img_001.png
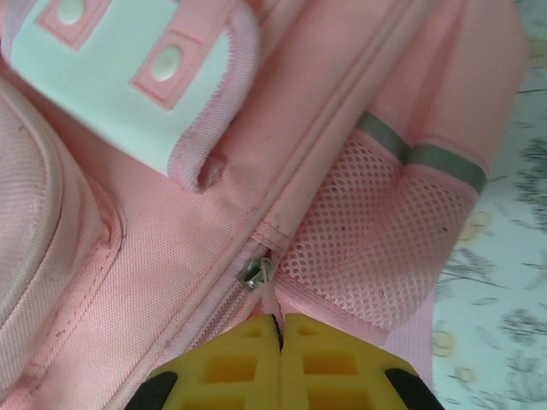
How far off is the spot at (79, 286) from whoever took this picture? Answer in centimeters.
11.9 cm, roughly.
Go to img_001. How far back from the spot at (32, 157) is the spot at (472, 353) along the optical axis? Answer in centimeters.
Around 6.0 cm, I think.
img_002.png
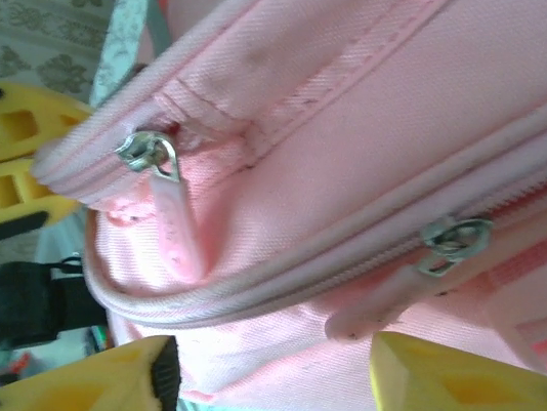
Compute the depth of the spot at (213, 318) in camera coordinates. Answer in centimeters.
Close to 10.5 cm.
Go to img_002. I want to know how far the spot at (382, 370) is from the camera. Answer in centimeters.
8.5 cm from the camera.
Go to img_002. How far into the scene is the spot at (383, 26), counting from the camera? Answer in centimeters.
The depth is 9.2 cm.
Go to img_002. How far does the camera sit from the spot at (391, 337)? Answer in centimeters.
Estimated at 8.6 cm.
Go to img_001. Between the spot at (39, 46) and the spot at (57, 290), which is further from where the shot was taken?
It would be the spot at (39, 46).
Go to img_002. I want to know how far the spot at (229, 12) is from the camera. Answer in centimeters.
The depth is 8.4 cm.
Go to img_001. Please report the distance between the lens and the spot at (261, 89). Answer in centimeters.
11.4 cm or so.
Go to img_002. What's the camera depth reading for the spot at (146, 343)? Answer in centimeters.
The camera is 8.5 cm from the spot at (146, 343).
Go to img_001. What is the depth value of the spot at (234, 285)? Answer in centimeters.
I'd say 11.0 cm.
